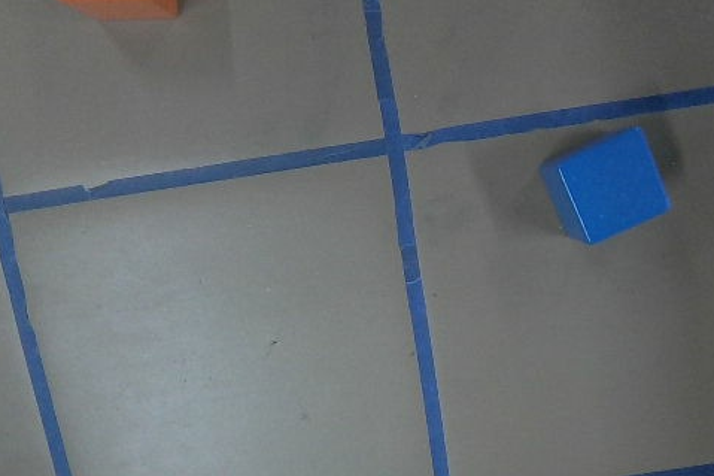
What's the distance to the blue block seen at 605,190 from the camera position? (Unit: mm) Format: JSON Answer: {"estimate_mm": 376}
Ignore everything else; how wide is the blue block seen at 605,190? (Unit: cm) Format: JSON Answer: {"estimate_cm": 5.8}
